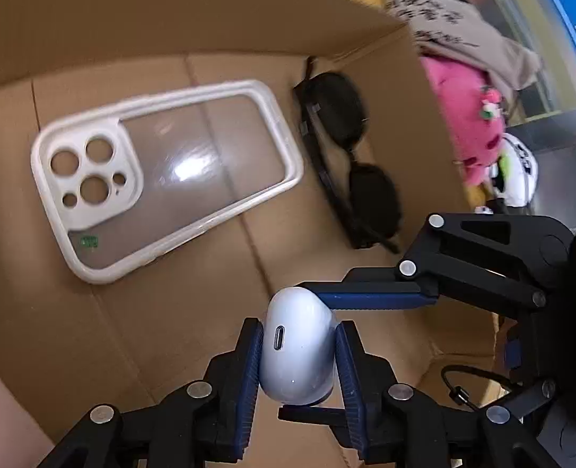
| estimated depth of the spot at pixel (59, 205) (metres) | 0.12 |
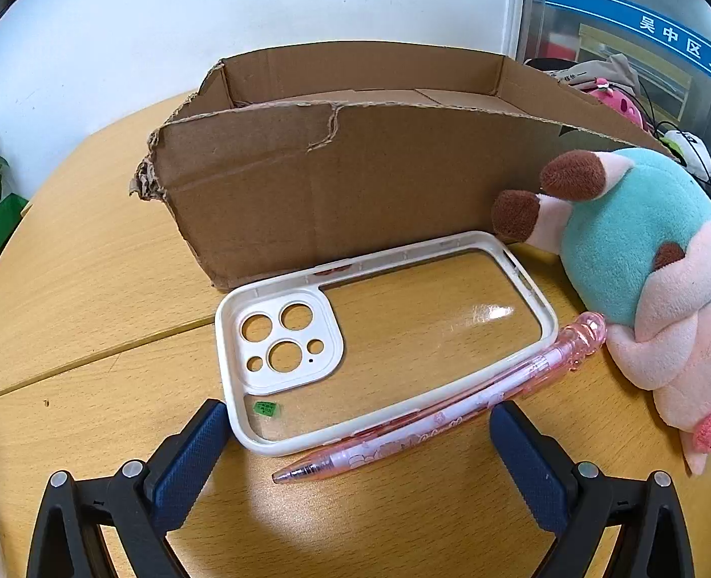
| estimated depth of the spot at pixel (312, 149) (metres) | 0.10 |
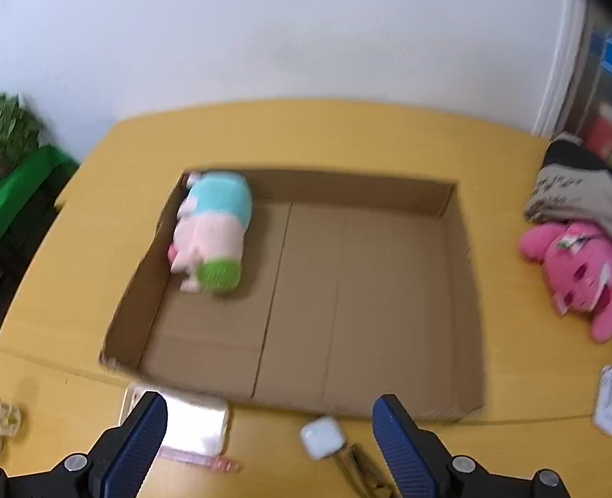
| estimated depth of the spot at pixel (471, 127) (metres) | 0.69 |
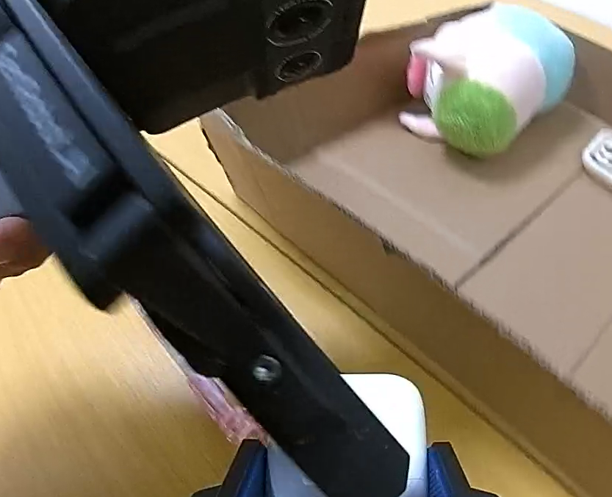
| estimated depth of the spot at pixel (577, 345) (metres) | 0.24 |
